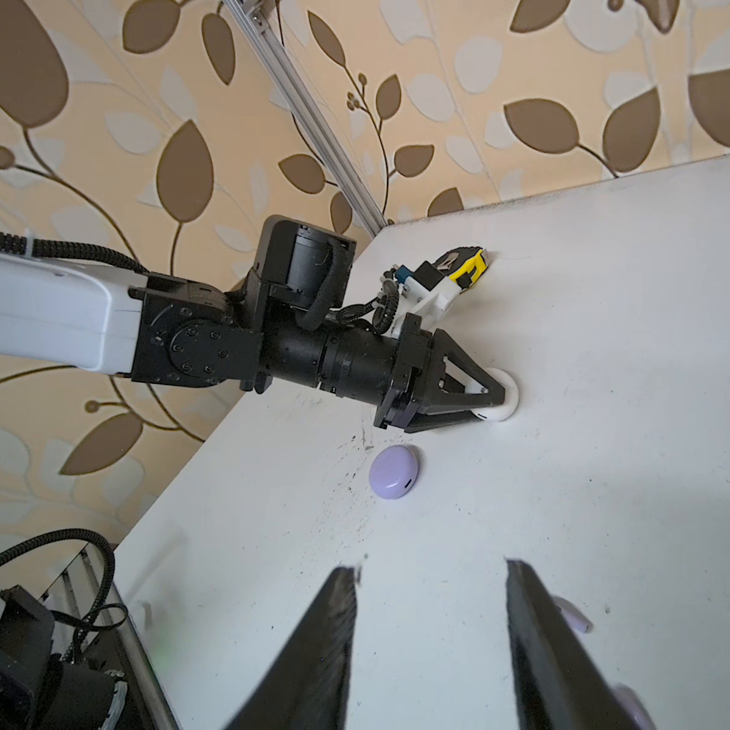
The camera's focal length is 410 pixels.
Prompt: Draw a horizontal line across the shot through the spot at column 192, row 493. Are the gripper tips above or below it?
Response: Below.

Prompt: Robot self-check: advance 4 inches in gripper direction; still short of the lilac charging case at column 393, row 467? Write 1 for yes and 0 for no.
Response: 1

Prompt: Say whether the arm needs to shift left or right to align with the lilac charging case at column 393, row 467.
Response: Left.

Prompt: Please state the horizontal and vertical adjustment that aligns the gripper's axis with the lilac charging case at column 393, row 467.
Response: Left by 1.3 inches, down by 6.7 inches.

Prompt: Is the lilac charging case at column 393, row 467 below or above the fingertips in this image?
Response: Above.

